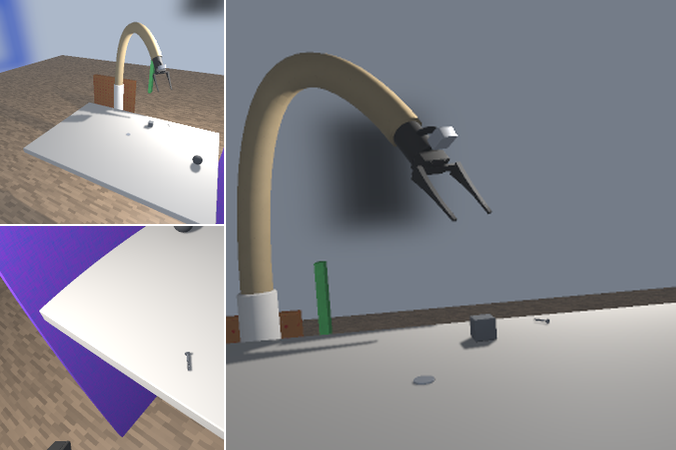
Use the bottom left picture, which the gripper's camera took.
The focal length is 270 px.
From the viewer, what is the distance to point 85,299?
46.5 centimetres

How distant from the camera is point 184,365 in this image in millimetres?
336

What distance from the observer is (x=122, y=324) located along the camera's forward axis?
15.98 inches

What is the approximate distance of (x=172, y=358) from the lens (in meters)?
0.347

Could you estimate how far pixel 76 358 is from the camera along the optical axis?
68.8cm

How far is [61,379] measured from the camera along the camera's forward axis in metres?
1.408

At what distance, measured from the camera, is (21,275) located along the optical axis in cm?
47.5
